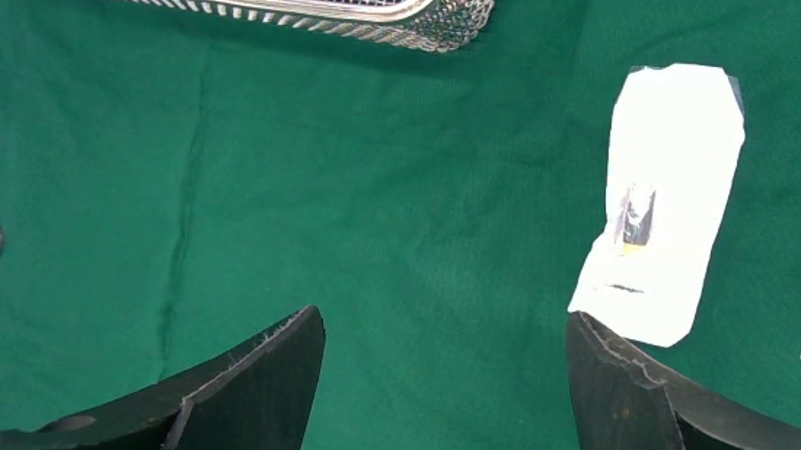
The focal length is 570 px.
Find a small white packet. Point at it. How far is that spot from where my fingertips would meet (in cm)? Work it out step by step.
Where the fingertips would meet: pixel (442, 324), depth ≈ 14.9 cm
Small white packet: pixel (677, 120), depth ≈ 23.0 cm
Forward = object depth - fingertip depth = 23.0 - 14.9 = 8.1 cm
Right of the fingertips ≈ 9.2 cm
Down from the fingertips ≈ -7.3 cm
Distance = √(forward² + right² + down²) = √(8.1² + 9.2² + (-7.3)²) = 14.3 cm
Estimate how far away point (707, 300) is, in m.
0.240
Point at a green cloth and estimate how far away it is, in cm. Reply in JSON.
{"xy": [211, 175], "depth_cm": 33.7}
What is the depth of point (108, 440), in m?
0.064
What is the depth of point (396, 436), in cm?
30.0
